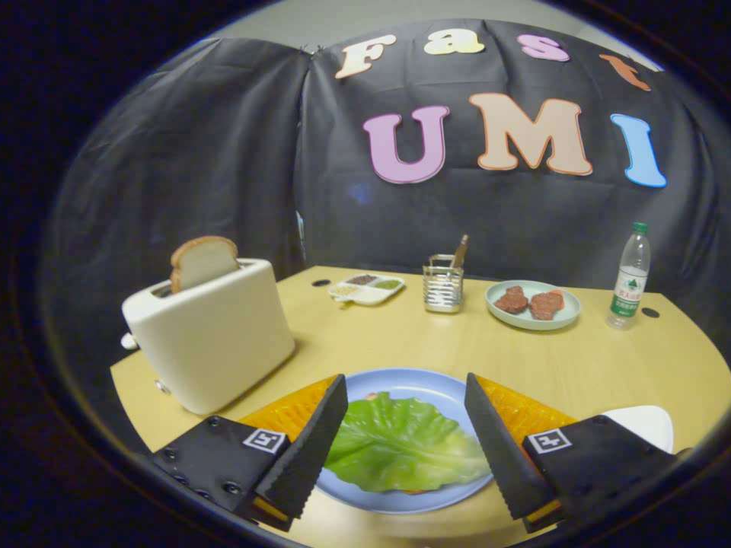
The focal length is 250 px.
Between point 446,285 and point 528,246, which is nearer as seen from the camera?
point 446,285

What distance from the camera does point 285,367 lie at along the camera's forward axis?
1.095 feet

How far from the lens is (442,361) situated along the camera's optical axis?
0.319m

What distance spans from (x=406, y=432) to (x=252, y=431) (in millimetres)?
180

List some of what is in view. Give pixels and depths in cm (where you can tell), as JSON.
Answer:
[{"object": "water bottle", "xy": [630, 277]}, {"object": "divided sauce dish", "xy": [366, 289], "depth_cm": 58.7}, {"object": "white tray", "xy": [645, 425]}, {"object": "white toaster", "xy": [215, 339], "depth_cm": 24.0}, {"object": "bread slice", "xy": [203, 262], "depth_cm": 25.0}, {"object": "blue plate", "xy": [410, 381], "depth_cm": 26.7}]

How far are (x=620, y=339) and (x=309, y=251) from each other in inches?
42.09

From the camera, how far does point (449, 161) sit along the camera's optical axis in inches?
26.55

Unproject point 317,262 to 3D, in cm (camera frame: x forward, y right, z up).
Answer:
(103.9, -20.2, 5.3)

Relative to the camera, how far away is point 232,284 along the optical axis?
26.1 cm

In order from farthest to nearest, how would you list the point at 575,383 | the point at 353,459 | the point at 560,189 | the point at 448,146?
the point at 448,146, the point at 560,189, the point at 575,383, the point at 353,459

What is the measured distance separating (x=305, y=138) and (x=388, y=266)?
70.9cm

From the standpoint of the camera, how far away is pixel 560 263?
1.922 ft

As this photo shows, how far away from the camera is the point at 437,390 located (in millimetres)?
247

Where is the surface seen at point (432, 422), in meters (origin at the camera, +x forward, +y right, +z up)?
(0.200, 0.058, -0.170)

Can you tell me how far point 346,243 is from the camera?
3.101ft

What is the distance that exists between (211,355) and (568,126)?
3.308 ft

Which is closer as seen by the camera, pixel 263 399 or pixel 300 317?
pixel 263 399

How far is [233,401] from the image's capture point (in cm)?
25.5
